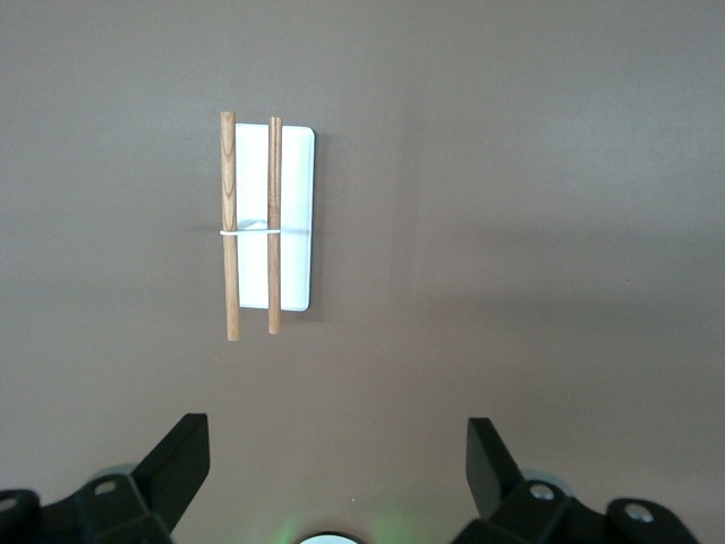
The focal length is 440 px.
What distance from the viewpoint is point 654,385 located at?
61.0cm

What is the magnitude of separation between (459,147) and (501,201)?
0.286 feet

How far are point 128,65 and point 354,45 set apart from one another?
0.285m

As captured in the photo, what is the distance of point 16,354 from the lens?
2.107 ft

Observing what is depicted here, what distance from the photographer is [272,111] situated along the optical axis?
21.80 inches

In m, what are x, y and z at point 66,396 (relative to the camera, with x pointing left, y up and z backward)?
(0.451, -0.179, -0.655)

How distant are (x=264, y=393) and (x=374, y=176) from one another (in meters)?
0.348

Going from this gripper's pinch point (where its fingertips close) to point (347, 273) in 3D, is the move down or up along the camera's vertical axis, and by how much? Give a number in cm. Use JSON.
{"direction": "up", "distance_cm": 6.7}

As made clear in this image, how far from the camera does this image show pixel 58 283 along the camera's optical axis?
0.616 m

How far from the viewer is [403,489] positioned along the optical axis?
2.181 feet

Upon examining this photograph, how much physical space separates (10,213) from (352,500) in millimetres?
639

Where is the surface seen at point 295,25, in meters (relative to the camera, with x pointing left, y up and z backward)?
(0.086, 0.306, -0.530)

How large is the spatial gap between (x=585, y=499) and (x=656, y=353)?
0.246 meters

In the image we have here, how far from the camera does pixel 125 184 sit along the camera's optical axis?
58.2 centimetres

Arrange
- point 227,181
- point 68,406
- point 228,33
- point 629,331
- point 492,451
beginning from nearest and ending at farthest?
point 492,451, point 227,181, point 228,33, point 629,331, point 68,406

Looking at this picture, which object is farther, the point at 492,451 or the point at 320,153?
the point at 320,153

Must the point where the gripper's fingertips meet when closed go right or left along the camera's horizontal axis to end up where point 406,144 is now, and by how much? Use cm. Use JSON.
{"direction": "right", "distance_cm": 6.1}

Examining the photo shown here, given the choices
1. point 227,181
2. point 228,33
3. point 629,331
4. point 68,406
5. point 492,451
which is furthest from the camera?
point 68,406

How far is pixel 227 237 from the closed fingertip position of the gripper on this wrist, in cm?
34.0

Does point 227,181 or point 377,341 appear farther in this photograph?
point 377,341

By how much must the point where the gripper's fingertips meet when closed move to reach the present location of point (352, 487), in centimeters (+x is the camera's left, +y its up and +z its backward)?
(1.0, -26.0, -50.4)

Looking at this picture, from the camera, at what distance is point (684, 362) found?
0.601m

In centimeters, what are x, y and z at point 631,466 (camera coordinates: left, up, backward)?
(-39.0, -27.8, -63.9)

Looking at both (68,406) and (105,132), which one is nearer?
(105,132)

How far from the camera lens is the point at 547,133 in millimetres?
545

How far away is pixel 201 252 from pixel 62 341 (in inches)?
10.05

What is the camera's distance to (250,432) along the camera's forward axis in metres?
0.655
